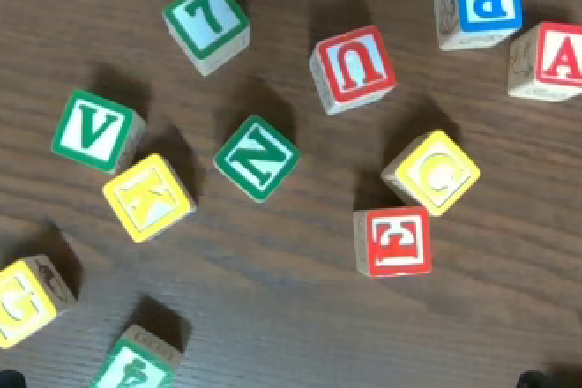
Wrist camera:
Operator: Laying a cloth over one half of the frame, left or right, which half leaves the pale yellow-faced cube at pixel (431, 175) covered?
Robot: right
Operator: To keep a napkin apart from the yellow cube at pixel (149, 200), which side of the photo, left or right, should it be placed on?
Robot: right
Operator: If this shot were printed on clear film and looked at from the front, would the yellow cube at pixel (149, 200) appear on the left or right of the green block at pixel (258, 156)?
Robot: left
Operator: If you cut the photo vertically between the pale yellow-faced cube at pixel (431, 175) and the green block at pixel (258, 156), would the green block at pixel (258, 156) be on the left-hand piece?
Robot: yes
